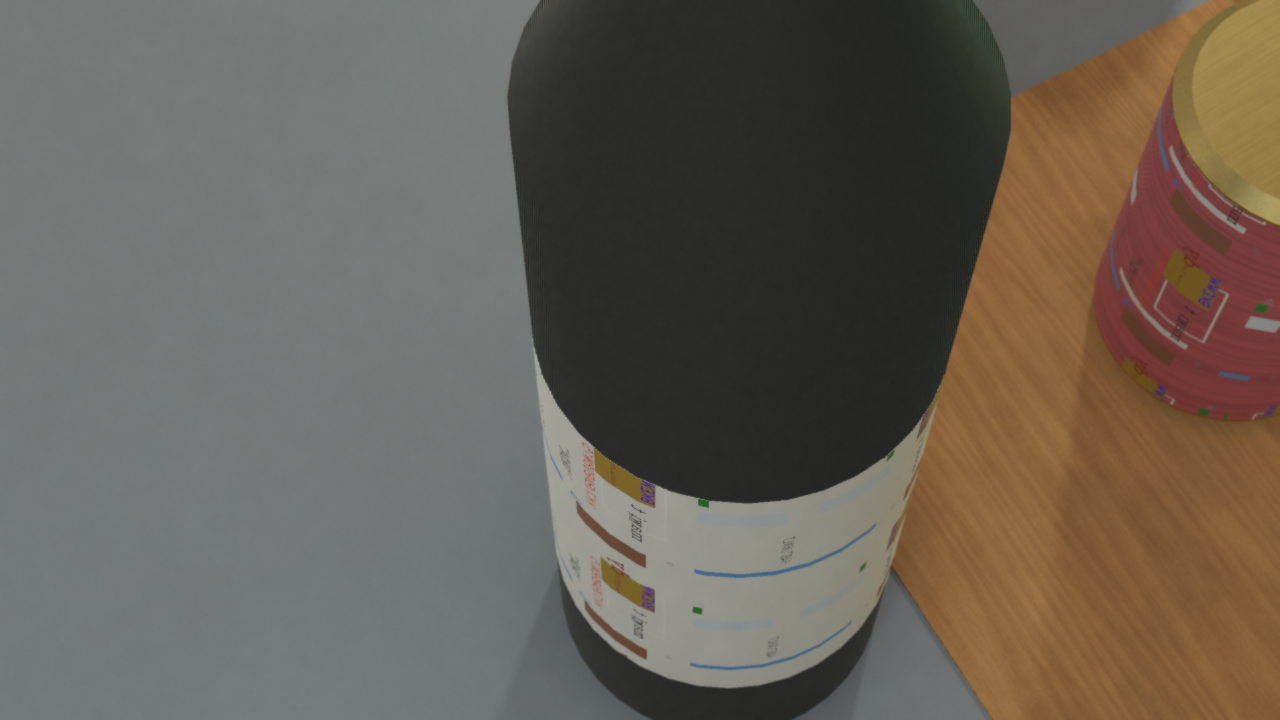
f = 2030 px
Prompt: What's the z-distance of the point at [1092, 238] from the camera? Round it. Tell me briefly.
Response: Close to 61 centimetres.

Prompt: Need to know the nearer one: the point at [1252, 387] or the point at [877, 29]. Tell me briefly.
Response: Going with the point at [877, 29].

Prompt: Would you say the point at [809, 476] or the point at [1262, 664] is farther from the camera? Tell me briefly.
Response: the point at [1262, 664]

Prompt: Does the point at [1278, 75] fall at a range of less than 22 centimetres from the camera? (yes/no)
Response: No

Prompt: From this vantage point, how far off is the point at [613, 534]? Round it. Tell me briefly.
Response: Looks like 44 centimetres.

